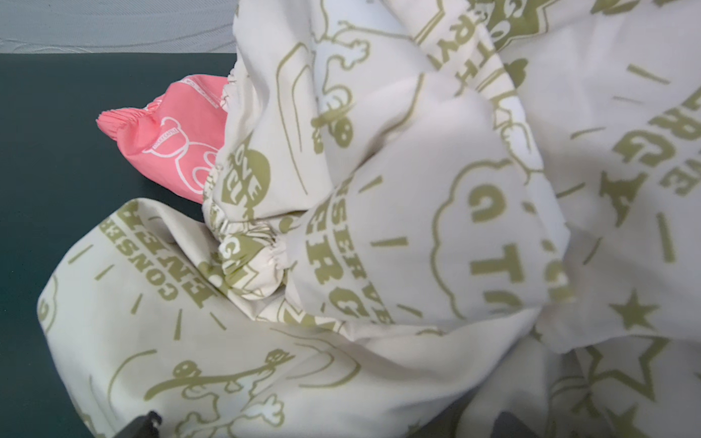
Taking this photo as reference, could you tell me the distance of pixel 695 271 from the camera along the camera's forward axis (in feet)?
0.24

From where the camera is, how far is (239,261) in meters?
0.12

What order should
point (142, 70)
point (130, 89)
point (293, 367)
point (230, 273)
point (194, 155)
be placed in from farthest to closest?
point (142, 70)
point (130, 89)
point (194, 155)
point (230, 273)
point (293, 367)

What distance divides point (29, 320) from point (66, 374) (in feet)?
0.40

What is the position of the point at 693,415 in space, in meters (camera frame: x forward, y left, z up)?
(0.078, -0.072, -0.039)

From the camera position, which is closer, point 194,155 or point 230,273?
point 230,273

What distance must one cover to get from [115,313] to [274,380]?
0.06 m

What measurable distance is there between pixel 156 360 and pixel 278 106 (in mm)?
90

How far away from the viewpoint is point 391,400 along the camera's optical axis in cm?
9.1

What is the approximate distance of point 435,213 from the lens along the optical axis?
2.91 inches

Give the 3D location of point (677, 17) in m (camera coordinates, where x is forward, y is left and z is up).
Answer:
(0.094, -0.076, 0.044)

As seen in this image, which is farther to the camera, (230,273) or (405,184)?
(230,273)

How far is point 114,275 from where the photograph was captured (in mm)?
112

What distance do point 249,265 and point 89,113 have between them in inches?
12.24

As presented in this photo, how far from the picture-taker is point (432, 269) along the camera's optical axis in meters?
0.08

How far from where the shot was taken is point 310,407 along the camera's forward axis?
0.300 feet

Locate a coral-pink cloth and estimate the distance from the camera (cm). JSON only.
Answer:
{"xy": [173, 130], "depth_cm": 23.0}

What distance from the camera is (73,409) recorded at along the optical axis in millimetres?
153
